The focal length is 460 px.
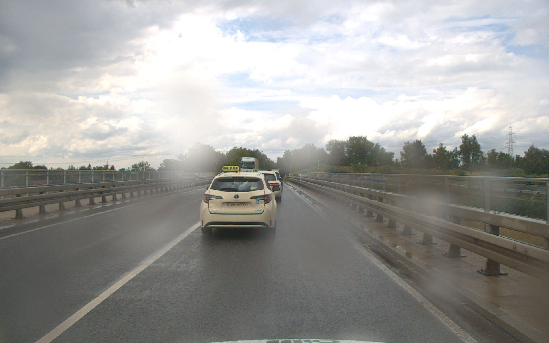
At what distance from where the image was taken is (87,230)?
11.3 m

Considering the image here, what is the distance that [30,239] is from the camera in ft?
32.9

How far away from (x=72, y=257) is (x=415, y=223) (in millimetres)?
6302

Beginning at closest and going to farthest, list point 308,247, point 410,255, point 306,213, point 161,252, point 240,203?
1. point 410,255
2. point 161,252
3. point 308,247
4. point 240,203
5. point 306,213

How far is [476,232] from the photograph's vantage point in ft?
20.8

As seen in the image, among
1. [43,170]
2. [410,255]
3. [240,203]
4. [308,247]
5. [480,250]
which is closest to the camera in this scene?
[480,250]

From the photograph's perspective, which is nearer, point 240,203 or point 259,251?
point 259,251

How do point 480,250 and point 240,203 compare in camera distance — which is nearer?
point 480,250

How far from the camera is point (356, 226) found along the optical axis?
41.2ft

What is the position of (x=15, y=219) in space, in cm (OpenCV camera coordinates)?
(-735, 135, 1286)

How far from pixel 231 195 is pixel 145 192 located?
17750mm

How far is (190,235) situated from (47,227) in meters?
4.03

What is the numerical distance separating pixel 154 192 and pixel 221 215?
62.3ft

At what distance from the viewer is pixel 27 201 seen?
507 inches

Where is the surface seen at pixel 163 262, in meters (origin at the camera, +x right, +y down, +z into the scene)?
(-1.89, 1.47, 7.57)

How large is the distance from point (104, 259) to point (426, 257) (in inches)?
213

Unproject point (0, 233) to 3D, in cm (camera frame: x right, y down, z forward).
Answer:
(-629, 140, 1042)

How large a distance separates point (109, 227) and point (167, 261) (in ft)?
16.7

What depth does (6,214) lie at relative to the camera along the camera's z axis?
46.7ft

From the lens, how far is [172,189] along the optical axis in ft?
109

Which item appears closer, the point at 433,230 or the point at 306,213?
the point at 433,230

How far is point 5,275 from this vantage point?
21.8 feet

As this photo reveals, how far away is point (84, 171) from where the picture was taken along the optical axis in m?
25.5
